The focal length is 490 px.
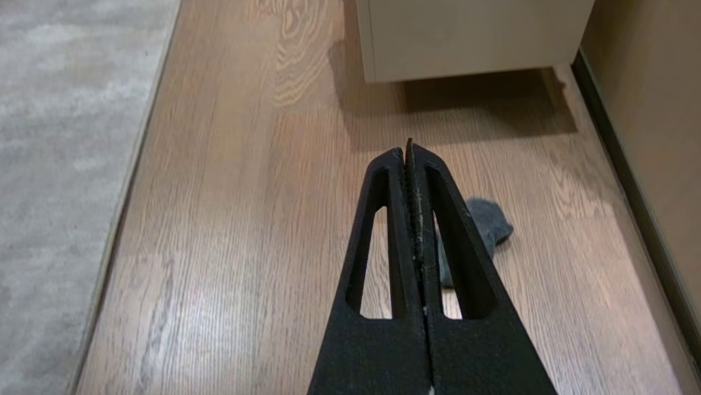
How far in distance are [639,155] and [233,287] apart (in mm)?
685

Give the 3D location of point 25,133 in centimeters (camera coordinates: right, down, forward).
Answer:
(-67.5, -13.5, 103.1)

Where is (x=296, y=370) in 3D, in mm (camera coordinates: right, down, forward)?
(-79, 249, 727)

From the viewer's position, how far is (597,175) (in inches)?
33.79

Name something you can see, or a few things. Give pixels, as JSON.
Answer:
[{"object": "cloth", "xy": [486, 219]}]

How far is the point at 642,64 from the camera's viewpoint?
2.401 feet

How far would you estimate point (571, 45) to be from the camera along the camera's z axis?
82.8 cm

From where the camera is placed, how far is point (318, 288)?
0.790 m

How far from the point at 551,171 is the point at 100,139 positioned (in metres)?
0.875

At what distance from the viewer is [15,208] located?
3.051ft

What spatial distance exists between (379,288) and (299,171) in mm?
278

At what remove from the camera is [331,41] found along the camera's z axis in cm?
110.6

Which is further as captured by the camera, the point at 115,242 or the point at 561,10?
the point at 115,242

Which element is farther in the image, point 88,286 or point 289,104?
point 289,104

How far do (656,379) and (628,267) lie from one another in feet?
0.554

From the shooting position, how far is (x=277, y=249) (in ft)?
2.737

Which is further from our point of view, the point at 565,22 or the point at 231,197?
the point at 231,197

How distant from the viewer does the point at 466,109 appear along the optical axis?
96.2 cm
